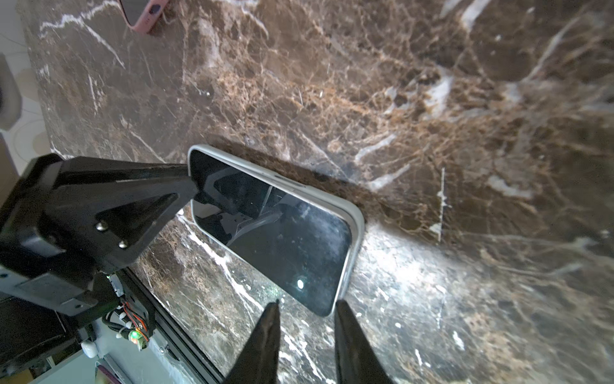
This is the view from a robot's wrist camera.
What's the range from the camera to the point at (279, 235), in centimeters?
Estimated at 14.3 cm.

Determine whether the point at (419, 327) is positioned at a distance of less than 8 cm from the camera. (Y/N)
N

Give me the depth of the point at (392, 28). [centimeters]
The camera is 9.7 cm from the point at (392, 28).

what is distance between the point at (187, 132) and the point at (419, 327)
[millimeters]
It comes to 218 mm.

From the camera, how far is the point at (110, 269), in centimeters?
It's roughly 16.0 cm from the lens.

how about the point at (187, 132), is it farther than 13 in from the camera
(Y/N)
N

